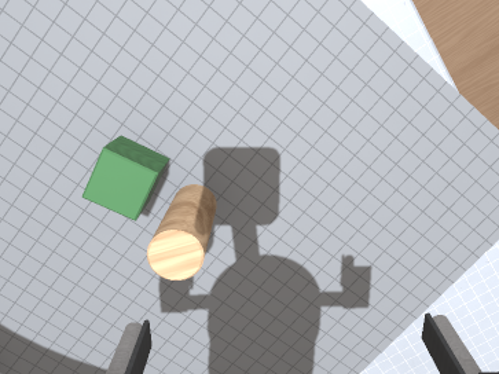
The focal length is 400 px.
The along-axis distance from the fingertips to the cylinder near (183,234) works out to 54 mm.
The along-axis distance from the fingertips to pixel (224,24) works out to 122 mm.
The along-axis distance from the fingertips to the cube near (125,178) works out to 88 mm.
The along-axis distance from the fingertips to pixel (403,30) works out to 123 mm.
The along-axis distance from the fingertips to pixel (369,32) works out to 122 mm.
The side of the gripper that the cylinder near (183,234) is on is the left.
